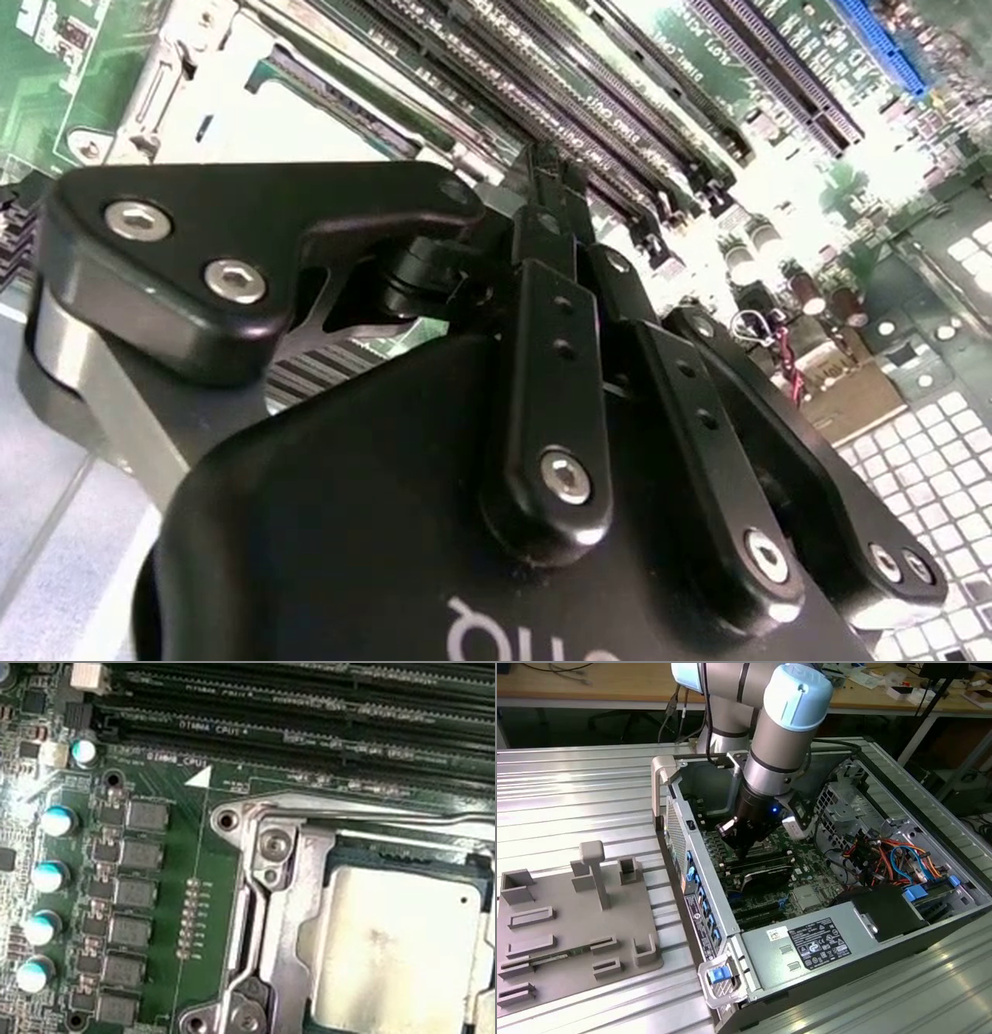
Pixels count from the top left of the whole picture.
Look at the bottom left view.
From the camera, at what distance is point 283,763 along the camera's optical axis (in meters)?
0.176

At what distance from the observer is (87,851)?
172mm

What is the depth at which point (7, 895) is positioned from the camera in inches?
6.68

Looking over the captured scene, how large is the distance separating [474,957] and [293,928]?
46 millimetres

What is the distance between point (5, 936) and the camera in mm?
170

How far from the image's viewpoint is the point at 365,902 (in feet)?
0.564

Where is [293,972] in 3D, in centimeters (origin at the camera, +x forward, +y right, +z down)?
(17.1, 1.1, 3.2)

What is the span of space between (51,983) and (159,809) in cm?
5.6

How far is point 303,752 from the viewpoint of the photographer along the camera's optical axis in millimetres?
176

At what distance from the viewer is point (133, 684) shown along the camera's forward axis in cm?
16.8

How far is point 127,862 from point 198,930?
2.7 centimetres

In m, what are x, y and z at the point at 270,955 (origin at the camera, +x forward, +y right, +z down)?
(0.171, 0.005, 0.027)

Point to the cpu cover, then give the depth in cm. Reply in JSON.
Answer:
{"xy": [271, 928], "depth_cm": 17.1}

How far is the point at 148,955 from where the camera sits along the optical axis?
0.174 m

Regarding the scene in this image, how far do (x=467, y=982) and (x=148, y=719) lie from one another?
106 mm
